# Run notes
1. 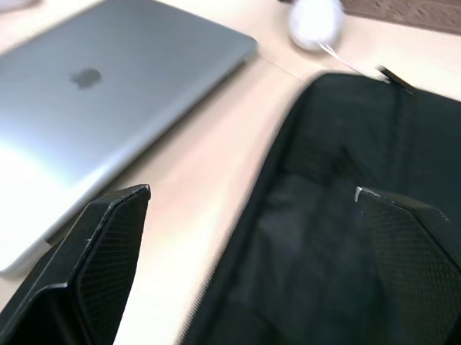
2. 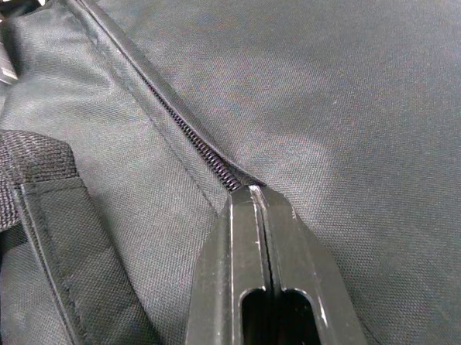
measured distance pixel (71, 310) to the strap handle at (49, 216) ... 27 millimetres
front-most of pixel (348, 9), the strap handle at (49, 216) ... the strap handle at (49, 216)
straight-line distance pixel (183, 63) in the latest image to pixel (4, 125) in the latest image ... 83 millimetres
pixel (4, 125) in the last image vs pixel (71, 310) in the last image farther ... pixel (4, 125) in the last image
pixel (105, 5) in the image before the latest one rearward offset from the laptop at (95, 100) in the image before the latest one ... 101 millimetres
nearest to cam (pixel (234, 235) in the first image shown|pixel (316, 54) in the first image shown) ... pixel (234, 235) in the first image shown
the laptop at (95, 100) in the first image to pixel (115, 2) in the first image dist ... 182 millimetres
